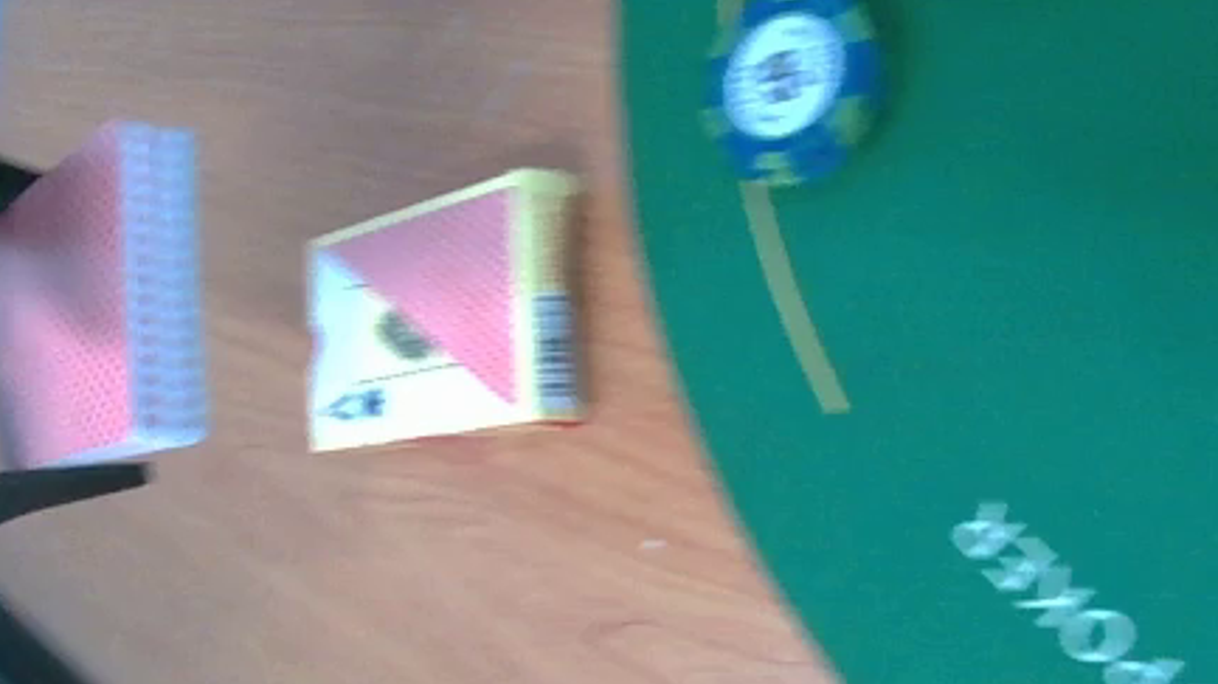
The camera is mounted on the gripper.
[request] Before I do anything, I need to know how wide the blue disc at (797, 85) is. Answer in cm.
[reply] 4 cm
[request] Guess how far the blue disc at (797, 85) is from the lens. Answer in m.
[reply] 0.24 m
